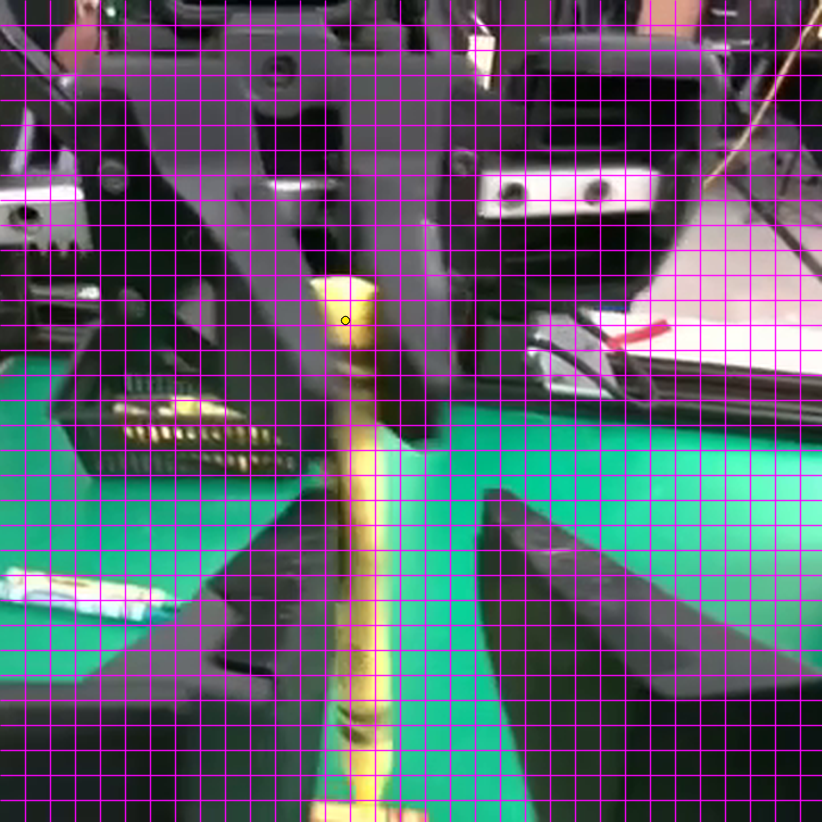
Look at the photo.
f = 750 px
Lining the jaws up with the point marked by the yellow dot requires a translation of 11 millimetres to the left and 31 millimetres up.
